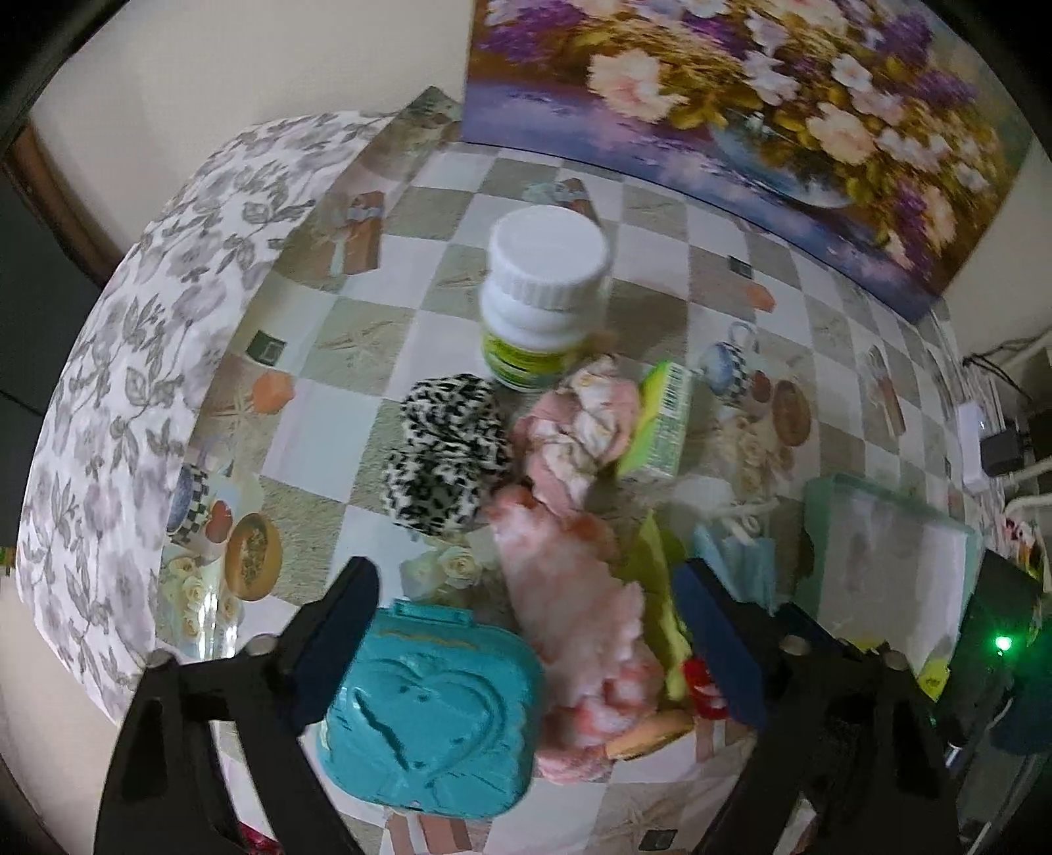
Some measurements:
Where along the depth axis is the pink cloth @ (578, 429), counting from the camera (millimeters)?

The pink cloth @ (578, 429) sits about 199 mm away.

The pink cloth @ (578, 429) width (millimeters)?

Just about 49 mm.

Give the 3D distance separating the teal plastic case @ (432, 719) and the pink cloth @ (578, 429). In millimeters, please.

It's about 146 mm.

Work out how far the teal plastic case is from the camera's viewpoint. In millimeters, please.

About 110 mm from the camera.

